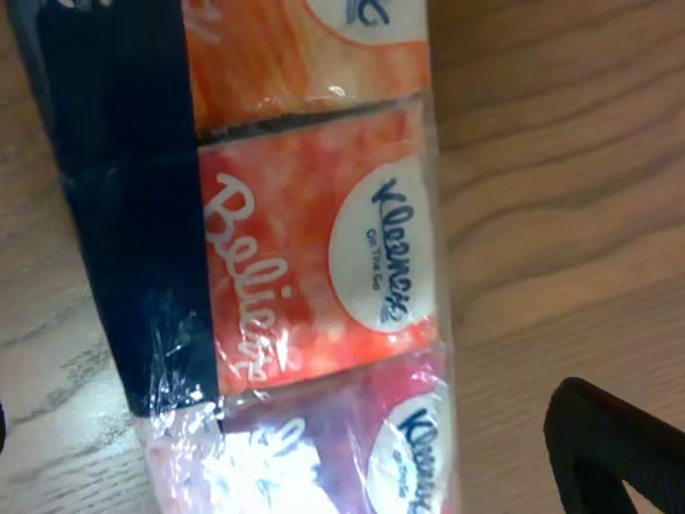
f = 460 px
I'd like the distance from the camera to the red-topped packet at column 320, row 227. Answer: 3.4 inches
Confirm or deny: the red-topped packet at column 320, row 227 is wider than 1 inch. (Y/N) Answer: Y
